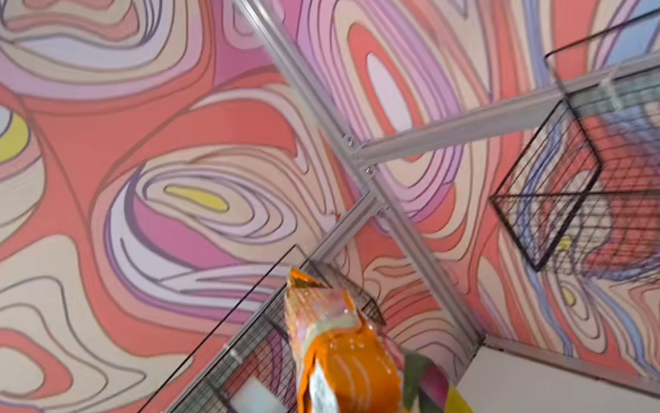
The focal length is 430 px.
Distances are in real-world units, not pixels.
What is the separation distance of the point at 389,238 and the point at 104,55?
571 mm

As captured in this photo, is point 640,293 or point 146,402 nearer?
point 640,293

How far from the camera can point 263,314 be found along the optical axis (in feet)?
2.305

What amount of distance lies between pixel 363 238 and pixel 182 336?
360mm

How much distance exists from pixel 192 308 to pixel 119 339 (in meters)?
0.106

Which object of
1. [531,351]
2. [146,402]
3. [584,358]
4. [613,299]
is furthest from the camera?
[531,351]

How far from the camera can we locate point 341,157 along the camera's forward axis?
0.822 metres

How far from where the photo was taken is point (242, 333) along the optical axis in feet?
2.243

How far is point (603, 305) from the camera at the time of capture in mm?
631

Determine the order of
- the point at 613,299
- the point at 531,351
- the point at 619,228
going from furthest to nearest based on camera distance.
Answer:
1. the point at 531,351
2. the point at 613,299
3. the point at 619,228

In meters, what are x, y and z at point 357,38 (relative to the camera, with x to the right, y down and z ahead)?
(0.043, -0.238, 0.657)

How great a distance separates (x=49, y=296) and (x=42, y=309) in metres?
0.017

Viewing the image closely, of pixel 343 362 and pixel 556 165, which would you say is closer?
pixel 343 362

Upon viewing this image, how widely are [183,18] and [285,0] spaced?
0.166m

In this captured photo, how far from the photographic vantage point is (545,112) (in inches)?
17.95

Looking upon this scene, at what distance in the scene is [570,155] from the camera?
52.4 cm

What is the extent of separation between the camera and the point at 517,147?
0.574 meters

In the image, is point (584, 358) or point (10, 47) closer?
point (10, 47)

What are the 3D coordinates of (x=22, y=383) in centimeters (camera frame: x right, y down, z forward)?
(-40.7, 22.0, 58.3)

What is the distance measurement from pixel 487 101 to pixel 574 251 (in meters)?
0.245

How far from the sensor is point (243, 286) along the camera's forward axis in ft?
2.381

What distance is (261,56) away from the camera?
762mm

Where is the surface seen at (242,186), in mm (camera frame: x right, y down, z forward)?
(-148, -30, 733)
